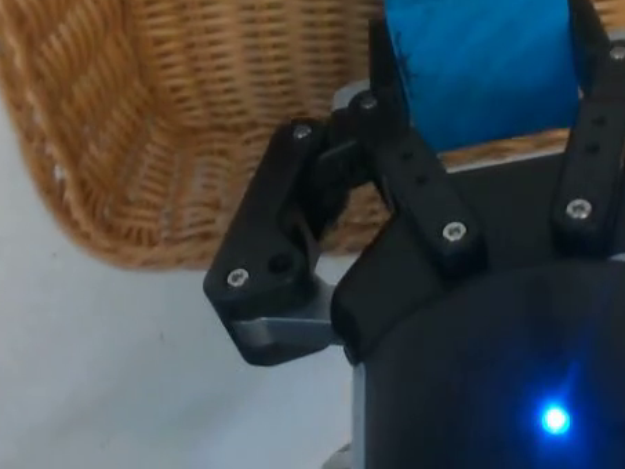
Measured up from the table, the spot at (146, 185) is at 0.040 m.
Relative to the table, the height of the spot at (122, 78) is 0.024 m.
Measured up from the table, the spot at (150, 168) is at 0.033 m.
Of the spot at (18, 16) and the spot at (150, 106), the spot at (150, 106) is lower.
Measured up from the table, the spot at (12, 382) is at 0.000 m.
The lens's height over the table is 0.312 m.
